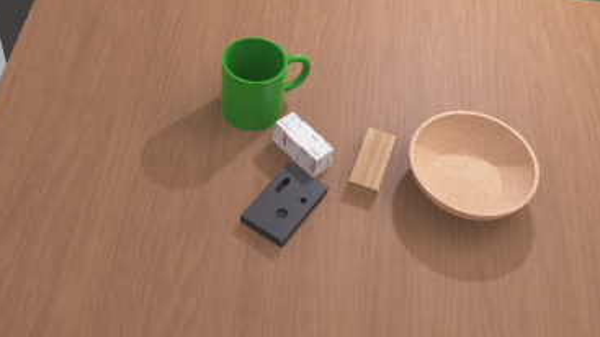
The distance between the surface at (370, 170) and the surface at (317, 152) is 0.065 m.
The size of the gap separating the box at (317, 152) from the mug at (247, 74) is 0.018 m.
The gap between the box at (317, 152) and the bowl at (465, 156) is 0.085 m.
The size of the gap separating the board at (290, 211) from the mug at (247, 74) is 0.064 m.
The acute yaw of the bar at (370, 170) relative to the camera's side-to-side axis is 71°.
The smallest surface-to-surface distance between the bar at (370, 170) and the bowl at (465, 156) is 0.026 m.
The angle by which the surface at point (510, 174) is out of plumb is 51°.
